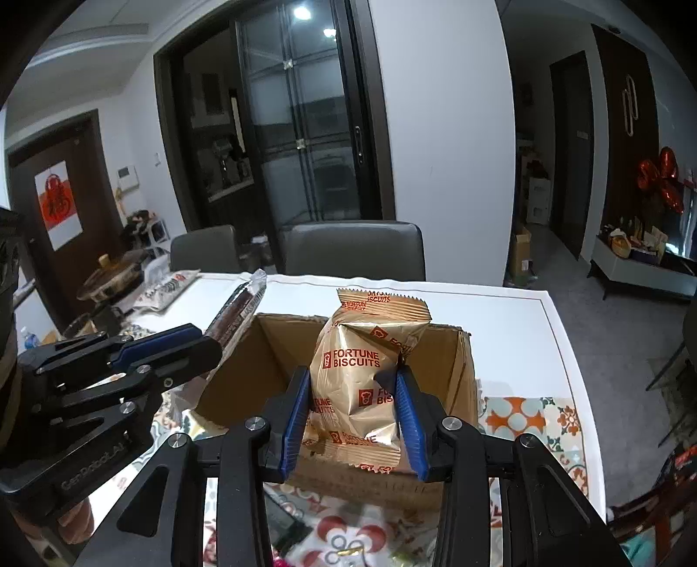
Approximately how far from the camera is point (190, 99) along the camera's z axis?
1.582 metres

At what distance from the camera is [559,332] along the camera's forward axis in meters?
0.397

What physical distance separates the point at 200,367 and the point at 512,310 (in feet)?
1.743

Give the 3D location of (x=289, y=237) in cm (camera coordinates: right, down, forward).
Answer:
(-17.5, -17.6, 72.0)

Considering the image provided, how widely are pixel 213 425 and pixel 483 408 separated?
327mm

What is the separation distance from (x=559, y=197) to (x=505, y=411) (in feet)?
10.548

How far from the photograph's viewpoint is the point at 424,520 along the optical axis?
21.1 centimetres

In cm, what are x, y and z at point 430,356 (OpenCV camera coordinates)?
(8.1, 5.8, 26.8)

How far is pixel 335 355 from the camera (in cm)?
10.7

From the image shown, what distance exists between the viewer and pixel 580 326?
1.284 meters

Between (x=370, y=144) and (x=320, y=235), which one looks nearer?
(x=320, y=235)

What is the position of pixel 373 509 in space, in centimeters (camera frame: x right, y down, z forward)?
(2.3, 23.1, 23.2)

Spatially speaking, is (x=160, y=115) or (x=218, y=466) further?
(x=160, y=115)

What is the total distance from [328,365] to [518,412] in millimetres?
331

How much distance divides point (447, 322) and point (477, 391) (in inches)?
11.95

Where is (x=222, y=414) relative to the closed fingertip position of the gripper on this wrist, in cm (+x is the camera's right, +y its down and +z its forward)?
(-13.4, 7.9, 10.4)

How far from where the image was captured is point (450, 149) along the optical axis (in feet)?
3.331

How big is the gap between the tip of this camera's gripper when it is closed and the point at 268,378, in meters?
0.232

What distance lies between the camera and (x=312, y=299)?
1.943ft

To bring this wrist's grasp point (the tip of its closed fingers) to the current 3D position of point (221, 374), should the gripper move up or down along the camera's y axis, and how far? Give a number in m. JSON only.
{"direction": "down", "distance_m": 0.036}

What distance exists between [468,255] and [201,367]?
4.520ft

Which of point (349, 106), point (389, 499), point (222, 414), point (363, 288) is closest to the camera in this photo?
point (389, 499)

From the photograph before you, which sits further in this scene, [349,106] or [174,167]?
[174,167]

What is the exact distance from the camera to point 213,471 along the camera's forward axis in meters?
0.062

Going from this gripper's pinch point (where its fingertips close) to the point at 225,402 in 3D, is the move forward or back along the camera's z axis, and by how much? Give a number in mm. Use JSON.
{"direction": "forward", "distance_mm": 110}

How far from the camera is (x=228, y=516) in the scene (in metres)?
0.041

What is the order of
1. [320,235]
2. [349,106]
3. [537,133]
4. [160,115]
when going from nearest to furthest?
[320,235] → [349,106] → [160,115] → [537,133]
